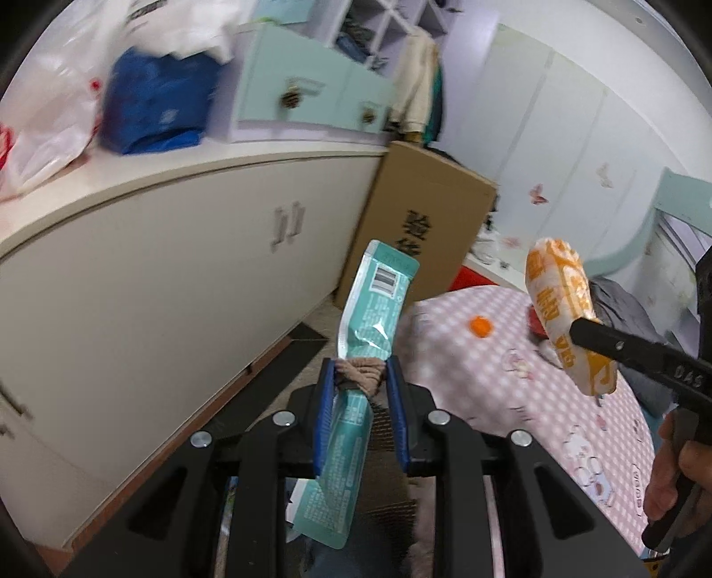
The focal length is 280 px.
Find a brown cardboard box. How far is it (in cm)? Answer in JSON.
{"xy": [428, 205], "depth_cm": 96.2}
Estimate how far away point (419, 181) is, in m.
0.932
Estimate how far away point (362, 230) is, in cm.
113.2
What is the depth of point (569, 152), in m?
1.058
